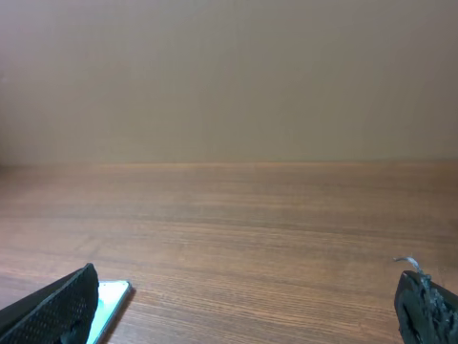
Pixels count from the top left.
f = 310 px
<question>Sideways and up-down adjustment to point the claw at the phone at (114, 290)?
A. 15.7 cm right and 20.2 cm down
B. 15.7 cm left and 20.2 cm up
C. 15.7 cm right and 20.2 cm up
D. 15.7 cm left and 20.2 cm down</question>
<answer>D</answer>
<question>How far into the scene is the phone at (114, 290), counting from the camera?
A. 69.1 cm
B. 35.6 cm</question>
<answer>B</answer>
